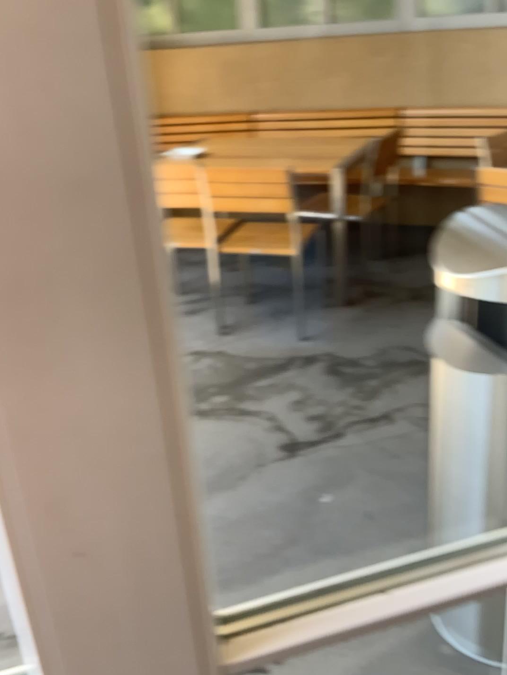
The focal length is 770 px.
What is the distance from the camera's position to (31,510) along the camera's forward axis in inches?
24.0

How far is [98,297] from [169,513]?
0.20 meters

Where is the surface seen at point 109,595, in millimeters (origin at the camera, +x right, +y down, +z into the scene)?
(-124, 222, 661)

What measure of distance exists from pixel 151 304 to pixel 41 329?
0.08m

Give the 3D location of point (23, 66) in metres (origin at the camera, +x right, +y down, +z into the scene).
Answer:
(-0.15, -0.17, 0.50)

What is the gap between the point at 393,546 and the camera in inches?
53.5

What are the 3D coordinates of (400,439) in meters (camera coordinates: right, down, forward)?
(0.56, 0.39, 2.88)

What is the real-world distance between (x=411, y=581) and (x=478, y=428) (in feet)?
5.07

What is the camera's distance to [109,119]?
52 centimetres

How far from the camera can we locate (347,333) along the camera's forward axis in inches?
147

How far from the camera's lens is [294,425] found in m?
3.02

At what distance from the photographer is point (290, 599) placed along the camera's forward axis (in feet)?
2.55

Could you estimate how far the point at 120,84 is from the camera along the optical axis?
53cm

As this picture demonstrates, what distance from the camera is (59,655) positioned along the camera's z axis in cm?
67

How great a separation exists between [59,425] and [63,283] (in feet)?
0.38

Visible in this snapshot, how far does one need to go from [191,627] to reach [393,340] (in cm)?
310

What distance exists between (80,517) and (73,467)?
0.16 feet

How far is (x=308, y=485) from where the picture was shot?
2.62 metres
